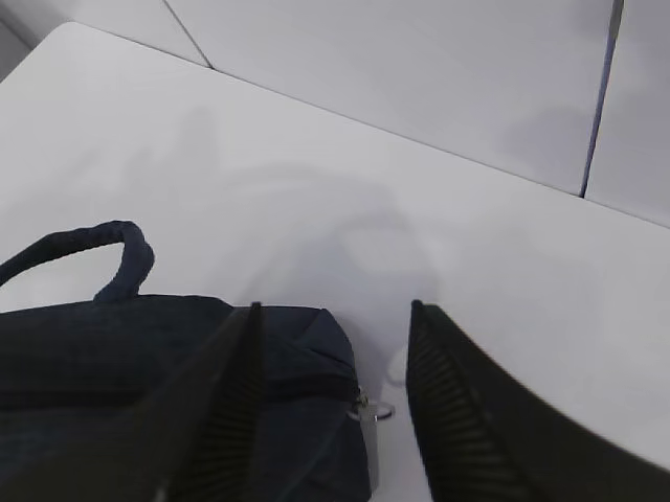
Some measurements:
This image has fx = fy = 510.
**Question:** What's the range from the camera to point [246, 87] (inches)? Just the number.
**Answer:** 21.4

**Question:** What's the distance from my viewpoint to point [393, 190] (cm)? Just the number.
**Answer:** 42.7

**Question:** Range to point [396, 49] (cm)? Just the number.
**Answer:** 34.8

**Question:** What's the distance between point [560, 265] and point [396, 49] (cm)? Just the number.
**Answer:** 18.6

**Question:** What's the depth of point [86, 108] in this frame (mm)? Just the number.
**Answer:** 613

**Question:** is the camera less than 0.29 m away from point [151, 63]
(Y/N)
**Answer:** N.

